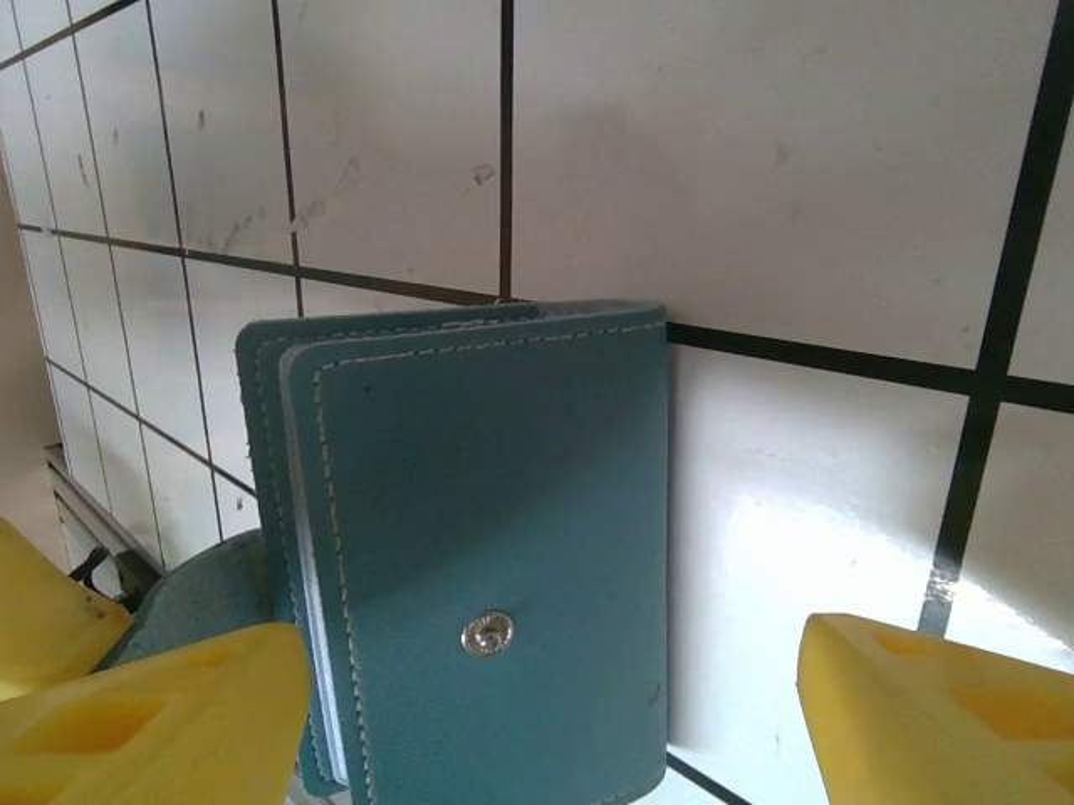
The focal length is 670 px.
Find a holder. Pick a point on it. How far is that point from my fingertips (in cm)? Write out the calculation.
Where the fingertips would meet: pixel (551, 654), depth ≈ 9.3 cm
Holder: pixel (504, 503), depth ≈ 11.5 cm
Forward = object depth - fingertip depth = 11.5 - 9.3 = 2.2 cm
Right of the fingertips ≈ -0.8 cm
Down from the fingertips ≈ -1.8 cm
Straight-line distance = sqrt(forward^2 + right^2 + down^2) = sqrt(2.2^2 + (-0.8)^2 + (-1.8)^2) = 3.0 cm
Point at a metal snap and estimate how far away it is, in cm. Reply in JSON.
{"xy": [487, 633], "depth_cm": 11.9}
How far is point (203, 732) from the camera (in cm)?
6.7
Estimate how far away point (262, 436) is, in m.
0.112
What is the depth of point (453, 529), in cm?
11.2
